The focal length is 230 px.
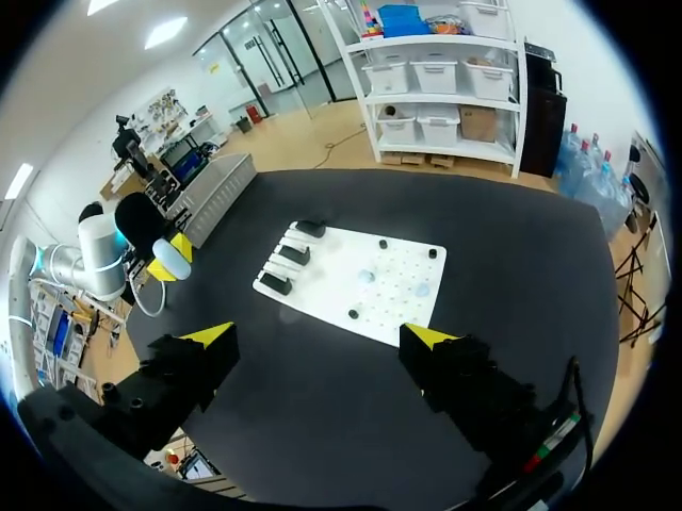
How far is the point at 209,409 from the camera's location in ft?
0.91

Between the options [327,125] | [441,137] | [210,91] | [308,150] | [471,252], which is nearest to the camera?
[471,252]

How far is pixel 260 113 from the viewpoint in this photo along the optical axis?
12.362 feet

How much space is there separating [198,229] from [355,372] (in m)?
0.51

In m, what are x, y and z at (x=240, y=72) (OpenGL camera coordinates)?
(-1.606, 3.253, -2.999)

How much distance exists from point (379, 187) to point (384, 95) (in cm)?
124.6

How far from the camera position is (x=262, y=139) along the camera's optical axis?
304.8 cm

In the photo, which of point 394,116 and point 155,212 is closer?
point 155,212

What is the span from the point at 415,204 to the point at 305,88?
145.78 inches

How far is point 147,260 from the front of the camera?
24.4 centimetres

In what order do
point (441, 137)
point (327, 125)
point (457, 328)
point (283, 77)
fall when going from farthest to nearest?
1. point (283, 77)
2. point (327, 125)
3. point (441, 137)
4. point (457, 328)

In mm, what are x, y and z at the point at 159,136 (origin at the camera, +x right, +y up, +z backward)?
(-2934, 1954, -2764)

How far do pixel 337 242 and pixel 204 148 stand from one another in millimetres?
4186

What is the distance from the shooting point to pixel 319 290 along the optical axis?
343 mm

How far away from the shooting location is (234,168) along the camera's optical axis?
23.18 inches

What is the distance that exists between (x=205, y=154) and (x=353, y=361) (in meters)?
4.09

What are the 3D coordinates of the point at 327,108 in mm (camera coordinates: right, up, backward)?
(9, 2174, -3012)

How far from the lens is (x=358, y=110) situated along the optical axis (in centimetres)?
260.2

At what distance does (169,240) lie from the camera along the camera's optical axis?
0.861 ft

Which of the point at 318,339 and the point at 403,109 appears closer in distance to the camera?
the point at 318,339

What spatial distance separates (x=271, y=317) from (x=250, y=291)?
77 millimetres

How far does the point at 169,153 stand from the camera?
2.89m

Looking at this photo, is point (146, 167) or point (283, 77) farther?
point (283, 77)
